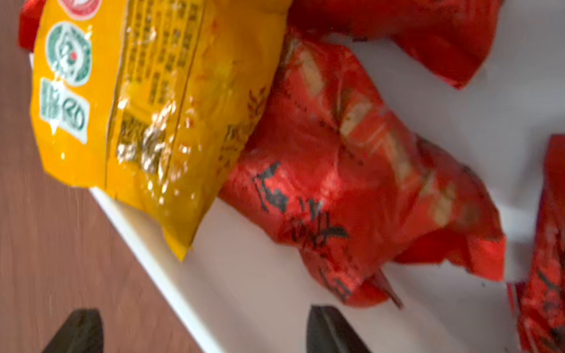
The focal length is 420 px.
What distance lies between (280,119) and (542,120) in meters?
0.07

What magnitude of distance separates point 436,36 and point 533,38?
27 mm

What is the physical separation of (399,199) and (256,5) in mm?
58

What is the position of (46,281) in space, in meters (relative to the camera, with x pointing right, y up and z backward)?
(-0.149, -0.061, -0.260)

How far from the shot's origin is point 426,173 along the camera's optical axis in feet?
0.38

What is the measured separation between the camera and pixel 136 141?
0.10 metres

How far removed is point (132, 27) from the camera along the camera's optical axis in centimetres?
9.0

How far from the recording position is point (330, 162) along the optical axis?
0.381ft

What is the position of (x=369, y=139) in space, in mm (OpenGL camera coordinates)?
(21, 10, -115)

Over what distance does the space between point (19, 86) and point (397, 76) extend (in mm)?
222

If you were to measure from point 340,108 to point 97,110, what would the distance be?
6.3 centimetres

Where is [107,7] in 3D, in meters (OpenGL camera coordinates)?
(-0.041, 0.037, -0.090)

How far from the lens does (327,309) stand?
10.0 cm

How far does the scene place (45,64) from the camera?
4.00 inches

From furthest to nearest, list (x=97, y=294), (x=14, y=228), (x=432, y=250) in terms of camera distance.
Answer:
(x=14, y=228), (x=97, y=294), (x=432, y=250)

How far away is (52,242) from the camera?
0.25 metres

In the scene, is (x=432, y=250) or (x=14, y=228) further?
(x=14, y=228)

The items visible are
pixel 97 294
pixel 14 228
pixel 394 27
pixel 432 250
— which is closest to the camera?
pixel 394 27

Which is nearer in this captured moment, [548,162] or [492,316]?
[548,162]

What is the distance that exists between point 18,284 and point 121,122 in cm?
24.3

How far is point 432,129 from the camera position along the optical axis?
5.42 inches

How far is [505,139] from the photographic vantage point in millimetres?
130

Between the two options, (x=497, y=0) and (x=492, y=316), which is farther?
(x=492, y=316)
